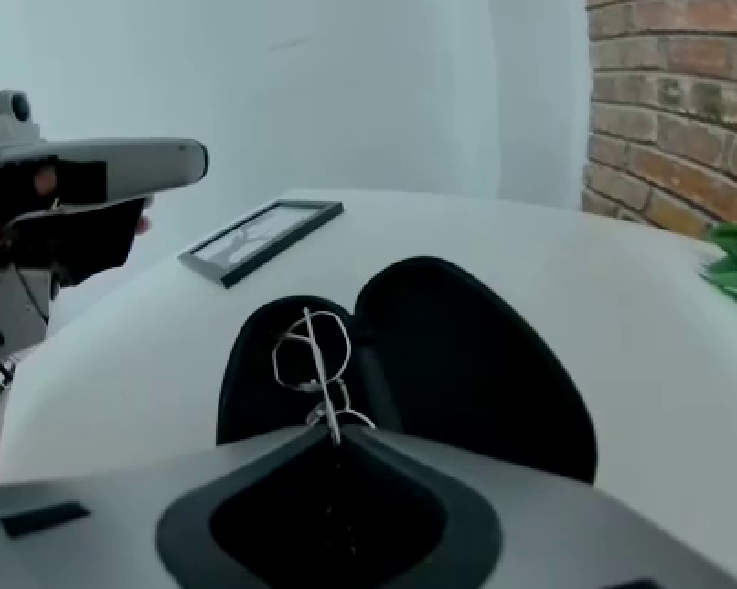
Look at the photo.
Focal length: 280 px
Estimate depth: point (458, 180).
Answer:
Looks like 65.7 cm.
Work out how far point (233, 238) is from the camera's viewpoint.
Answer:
It's 36.4 cm away.
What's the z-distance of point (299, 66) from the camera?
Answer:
Around 47.9 cm.
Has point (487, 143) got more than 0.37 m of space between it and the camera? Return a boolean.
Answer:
True
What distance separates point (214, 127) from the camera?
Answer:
Close to 52.7 cm.
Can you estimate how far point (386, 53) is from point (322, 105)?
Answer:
Around 18.0 cm.
